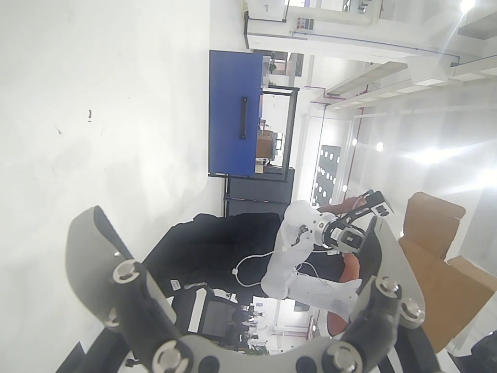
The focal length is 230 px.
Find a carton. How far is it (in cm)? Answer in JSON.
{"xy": [447, 272], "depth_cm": 33.8}
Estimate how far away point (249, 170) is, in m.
0.872
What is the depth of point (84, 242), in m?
0.086
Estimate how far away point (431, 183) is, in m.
5.067
